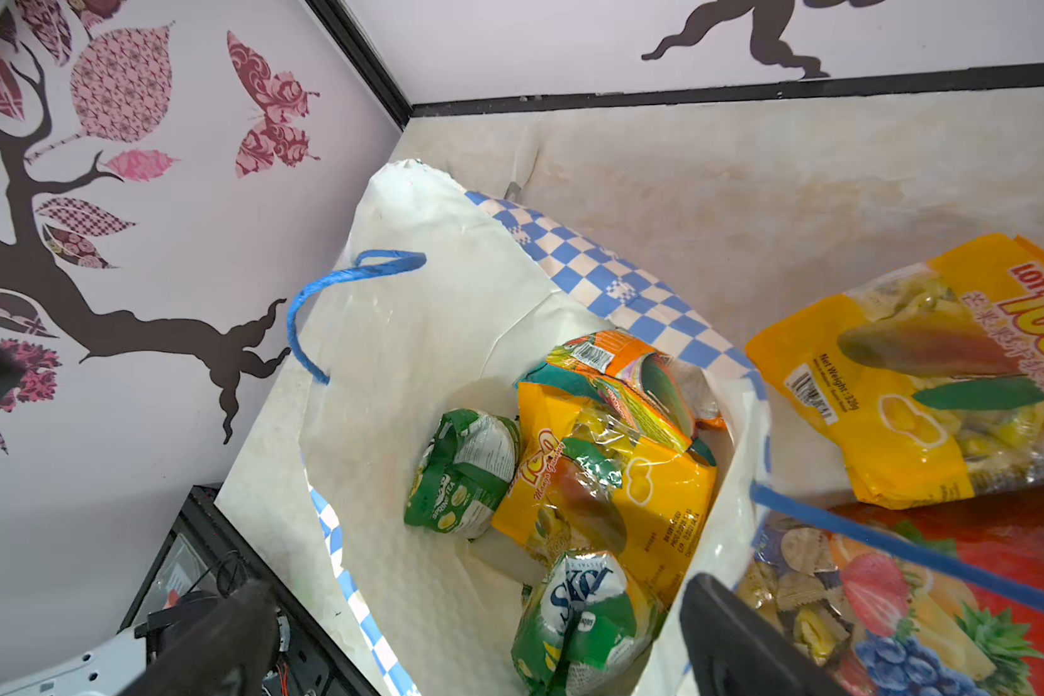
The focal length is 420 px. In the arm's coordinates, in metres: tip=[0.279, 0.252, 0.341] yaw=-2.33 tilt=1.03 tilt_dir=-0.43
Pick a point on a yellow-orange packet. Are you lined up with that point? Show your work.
Yellow-orange packet: at (935, 366)
Where the gripper would land if it went straight down: (631, 593)
Offset right in the image: about 0.195 m
Offset up in the image: about 0.115 m
Image right, in the arm's axes = (cos(yaw), sin(yaw)) = (cos(-2.33), sin(-2.33)) = (-0.688, -0.725)
Image up, in the arm's axes = (-sin(yaw), cos(yaw)) = (0.725, -0.688)
Move = offset right * image right + offset up * image up = 0.195 * (-0.688, -0.725) + 0.115 * (0.725, -0.688) = (-0.051, -0.220) m
Target = tip + move = (0.279, 0.252) + (-0.051, -0.220) = (0.228, 0.032) m
Length of the move = sqrt((-0.051)^2 + (-0.220)^2) = 0.226 m
Lined up (within 0.02 m)? 0.226 >= 0.02, so no
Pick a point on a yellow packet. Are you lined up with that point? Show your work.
Yellow packet: at (616, 496)
Where the gripper would land if it went straight down: (631, 593)
Offset right in the image: about -0.012 m
Offset up in the image: about 0.064 m
Image right, in the arm's axes = (cos(yaw), sin(yaw)) = (cos(-2.33), sin(-2.33)) = (-0.688, -0.725)
Image up, in the arm's axes = (-sin(yaw), cos(yaw)) = (0.725, -0.688)
Move = offset right * image right + offset up * image up = -0.012 * (-0.688, -0.725) + 0.064 * (0.725, -0.688) = (0.055, -0.035) m
Target = tip + move = (0.279, 0.252) + (0.055, -0.035) = (0.334, 0.217) m
Length of the move = sqrt(0.055^2 + (-0.035)^2) = 0.065 m
Lined up (within 0.02 m)? 0.065 >= 0.02, so no
